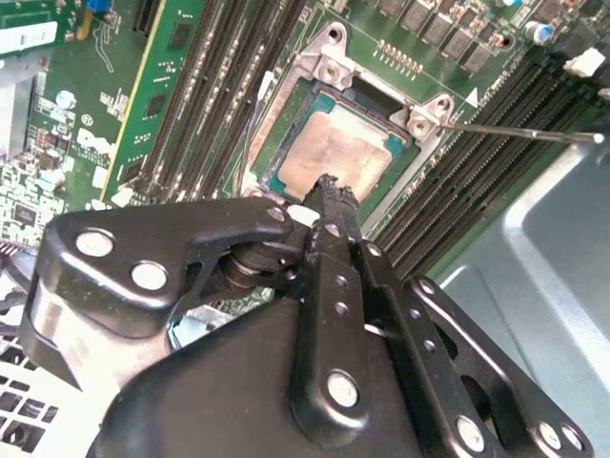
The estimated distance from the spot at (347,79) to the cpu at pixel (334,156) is 0.033 m.
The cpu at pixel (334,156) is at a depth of 0.172 m.
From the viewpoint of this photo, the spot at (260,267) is 0.108 m away.
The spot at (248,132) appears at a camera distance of 0.175 m.
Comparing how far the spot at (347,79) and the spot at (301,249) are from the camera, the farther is the spot at (347,79).
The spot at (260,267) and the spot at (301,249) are 0.013 m apart.
